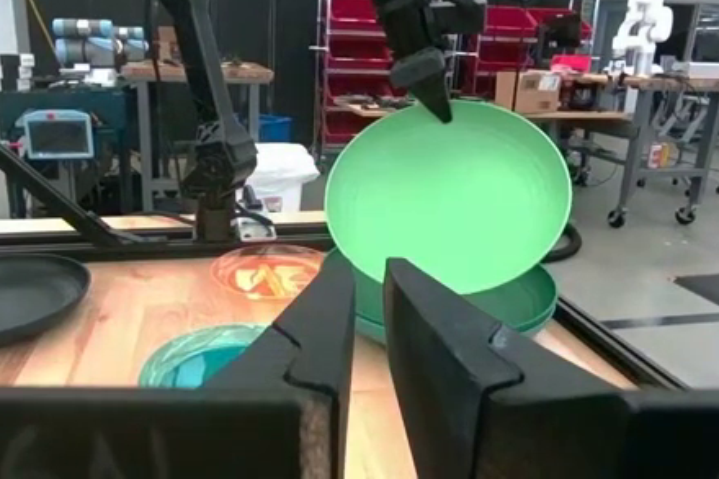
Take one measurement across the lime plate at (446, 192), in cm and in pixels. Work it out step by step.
True size ~ 24.7 cm
Opposite edges: (329, 181), (569, 210)
Size in pixels = sqrt((569 - 329)**2 + (210 - 181)**2) = 242 px
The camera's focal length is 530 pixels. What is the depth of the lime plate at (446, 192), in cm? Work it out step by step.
Distance = focal length * true size / size in pixels = 530 * 24.7 / 242 = 54.1 cm
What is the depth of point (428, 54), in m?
0.545
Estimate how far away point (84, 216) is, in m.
0.663
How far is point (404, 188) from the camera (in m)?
0.602
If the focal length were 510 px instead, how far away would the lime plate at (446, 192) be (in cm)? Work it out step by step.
Distance = focal length * true size / size in pixels = 510 * 24.7 / 242 = 52.1 cm
